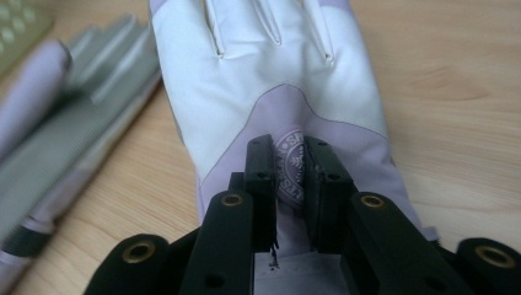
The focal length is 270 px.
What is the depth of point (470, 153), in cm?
14.0
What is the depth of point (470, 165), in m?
0.14
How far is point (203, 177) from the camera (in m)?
0.14
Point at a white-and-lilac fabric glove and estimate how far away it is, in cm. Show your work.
Pixel: (267, 66)
Edges: (194, 163), (379, 105)
Apparent span = sqrt((379 - 194)^2 + (163 - 105)^2) = 194 px
Actual span: about 10.7 cm
Distance from the camera = focal length * actual span / apparent span = 270 * 10.7 / 194 = 14.9 cm
